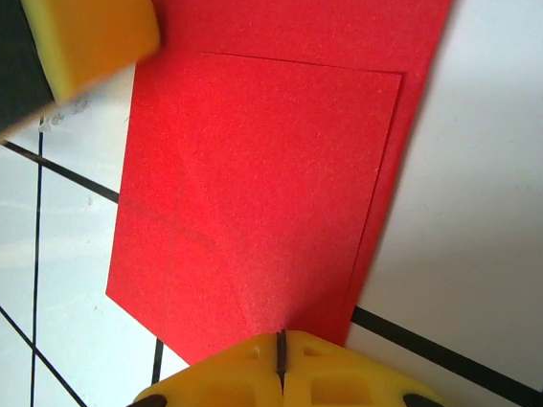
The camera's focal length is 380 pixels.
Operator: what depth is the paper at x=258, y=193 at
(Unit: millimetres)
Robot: approx. 97mm
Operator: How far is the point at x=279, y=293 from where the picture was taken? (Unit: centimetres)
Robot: approx. 9.4cm
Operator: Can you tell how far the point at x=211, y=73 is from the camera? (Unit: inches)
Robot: approx. 4.1in
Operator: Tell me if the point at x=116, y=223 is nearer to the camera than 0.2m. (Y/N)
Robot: Y
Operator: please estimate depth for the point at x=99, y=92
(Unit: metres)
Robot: approx. 0.140m
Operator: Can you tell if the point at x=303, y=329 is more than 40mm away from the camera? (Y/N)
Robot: Y
